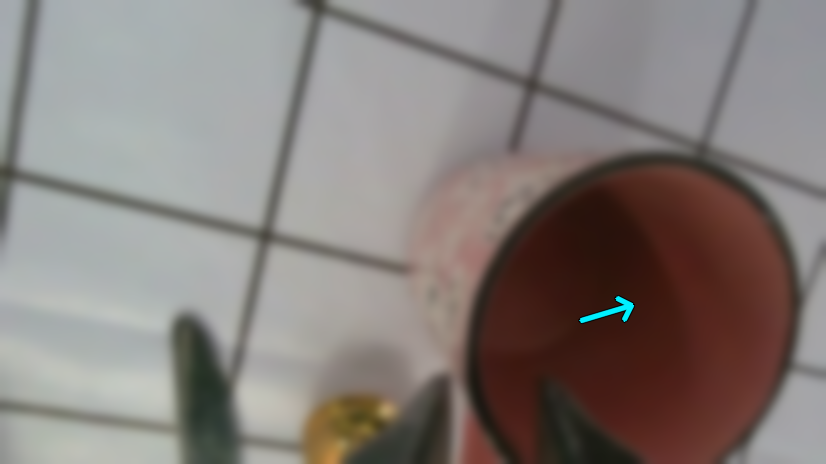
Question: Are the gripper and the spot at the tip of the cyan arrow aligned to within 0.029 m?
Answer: no

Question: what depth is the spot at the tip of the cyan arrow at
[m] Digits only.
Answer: 0.224

